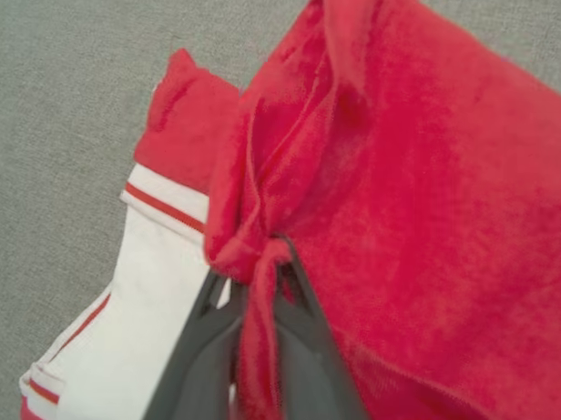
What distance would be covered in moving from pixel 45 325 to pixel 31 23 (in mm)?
211

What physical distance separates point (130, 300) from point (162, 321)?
1.5 cm

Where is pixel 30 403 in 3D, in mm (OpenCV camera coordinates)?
(-92, 72, 156)

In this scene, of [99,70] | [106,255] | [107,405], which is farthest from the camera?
[99,70]

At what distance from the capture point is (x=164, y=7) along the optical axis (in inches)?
10.31

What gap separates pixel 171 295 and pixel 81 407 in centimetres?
4.8

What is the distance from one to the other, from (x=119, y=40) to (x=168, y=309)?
17.7 centimetres

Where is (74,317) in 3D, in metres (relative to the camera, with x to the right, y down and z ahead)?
(-0.089, 0.047, 0.186)

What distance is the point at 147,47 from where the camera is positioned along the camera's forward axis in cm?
24.7

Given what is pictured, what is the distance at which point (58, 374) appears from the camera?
0.154m

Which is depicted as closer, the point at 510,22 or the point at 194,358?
the point at 194,358

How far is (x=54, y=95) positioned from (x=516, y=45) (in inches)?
9.26

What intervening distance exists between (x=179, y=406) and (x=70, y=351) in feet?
0.390

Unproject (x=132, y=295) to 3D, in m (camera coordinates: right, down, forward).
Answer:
(-0.054, 0.032, 0.160)

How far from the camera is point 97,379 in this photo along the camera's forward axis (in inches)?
5.86

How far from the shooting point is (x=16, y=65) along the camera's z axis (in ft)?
0.873

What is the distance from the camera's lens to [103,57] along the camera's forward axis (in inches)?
9.85

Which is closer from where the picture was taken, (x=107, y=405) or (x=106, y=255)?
(x=107, y=405)

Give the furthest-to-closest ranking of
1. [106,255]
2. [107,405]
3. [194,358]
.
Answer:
[106,255] > [107,405] > [194,358]

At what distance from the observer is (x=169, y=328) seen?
15.3cm

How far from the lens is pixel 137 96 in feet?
0.758

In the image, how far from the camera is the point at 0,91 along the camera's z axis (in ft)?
0.846
